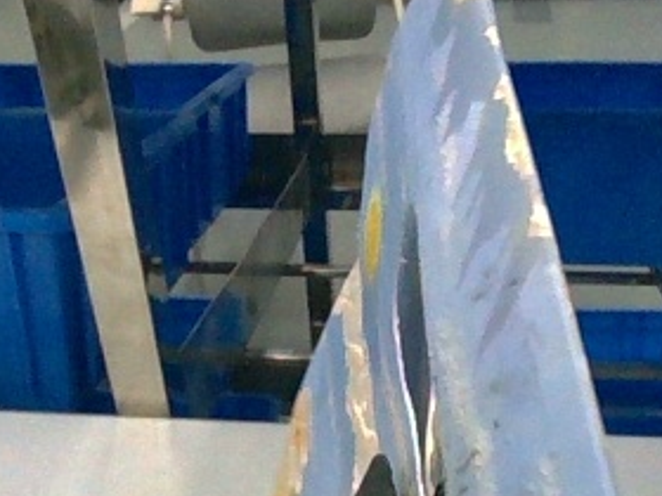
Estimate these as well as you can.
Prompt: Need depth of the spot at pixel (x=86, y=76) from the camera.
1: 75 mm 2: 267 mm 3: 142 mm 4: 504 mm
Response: 4

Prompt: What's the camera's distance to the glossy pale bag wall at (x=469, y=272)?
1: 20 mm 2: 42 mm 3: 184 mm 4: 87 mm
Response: 4

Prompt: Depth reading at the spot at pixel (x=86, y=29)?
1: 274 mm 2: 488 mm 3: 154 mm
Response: 2

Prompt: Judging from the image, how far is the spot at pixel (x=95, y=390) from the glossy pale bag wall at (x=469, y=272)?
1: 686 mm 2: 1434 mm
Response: 1

